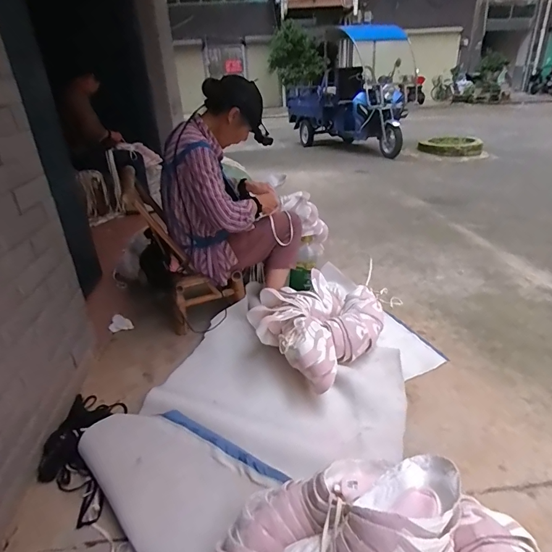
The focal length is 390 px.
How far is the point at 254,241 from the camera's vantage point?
4.792 ft

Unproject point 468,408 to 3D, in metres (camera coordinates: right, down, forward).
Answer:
(0.579, 0.398, 1.165)

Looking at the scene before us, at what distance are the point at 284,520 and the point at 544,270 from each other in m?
2.047

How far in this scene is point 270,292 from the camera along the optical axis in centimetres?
140.2

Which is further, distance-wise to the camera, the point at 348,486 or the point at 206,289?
the point at 206,289

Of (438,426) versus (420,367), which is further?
(420,367)

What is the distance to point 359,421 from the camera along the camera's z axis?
1138 mm

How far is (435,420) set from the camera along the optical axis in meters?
1.155

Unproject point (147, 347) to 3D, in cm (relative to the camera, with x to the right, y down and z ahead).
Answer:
(-50.1, 27.8, 150.9)

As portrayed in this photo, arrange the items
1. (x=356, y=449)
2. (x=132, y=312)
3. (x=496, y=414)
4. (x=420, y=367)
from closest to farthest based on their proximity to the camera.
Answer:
1. (x=356, y=449)
2. (x=496, y=414)
3. (x=420, y=367)
4. (x=132, y=312)

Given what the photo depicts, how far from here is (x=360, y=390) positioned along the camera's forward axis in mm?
1234

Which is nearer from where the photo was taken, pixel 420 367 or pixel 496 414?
pixel 496 414

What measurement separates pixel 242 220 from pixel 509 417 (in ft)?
3.443

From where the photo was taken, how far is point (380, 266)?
216.4cm

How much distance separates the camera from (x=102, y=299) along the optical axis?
1.795 meters

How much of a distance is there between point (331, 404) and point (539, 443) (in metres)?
0.588

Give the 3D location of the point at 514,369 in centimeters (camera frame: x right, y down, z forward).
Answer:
(84.6, 33.1, 137.4)

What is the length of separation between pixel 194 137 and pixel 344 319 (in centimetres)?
80.1

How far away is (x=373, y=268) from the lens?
2124mm

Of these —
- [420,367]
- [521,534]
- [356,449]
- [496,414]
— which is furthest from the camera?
[420,367]

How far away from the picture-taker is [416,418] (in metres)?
1.199

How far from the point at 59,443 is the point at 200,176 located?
88.1 centimetres

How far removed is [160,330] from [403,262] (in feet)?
4.523
